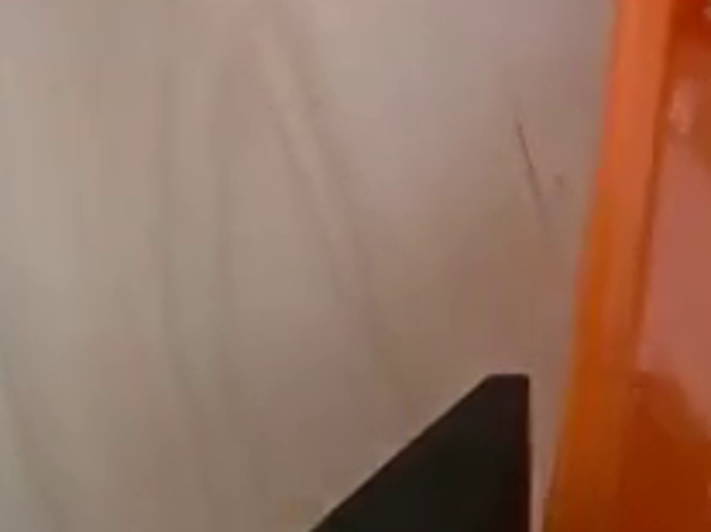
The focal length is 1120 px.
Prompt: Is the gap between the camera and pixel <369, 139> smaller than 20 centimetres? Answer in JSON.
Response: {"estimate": true}

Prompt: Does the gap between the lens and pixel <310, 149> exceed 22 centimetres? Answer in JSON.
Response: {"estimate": false}

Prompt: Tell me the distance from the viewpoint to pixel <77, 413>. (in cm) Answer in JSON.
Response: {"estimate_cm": 12.7}

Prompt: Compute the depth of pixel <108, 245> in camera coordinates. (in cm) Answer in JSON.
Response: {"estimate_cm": 13.0}

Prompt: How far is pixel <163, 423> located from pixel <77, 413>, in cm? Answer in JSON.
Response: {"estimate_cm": 0.9}

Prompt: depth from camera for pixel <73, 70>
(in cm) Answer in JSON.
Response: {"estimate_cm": 13.4}

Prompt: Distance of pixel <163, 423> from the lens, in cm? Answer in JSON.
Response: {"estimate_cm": 12.7}

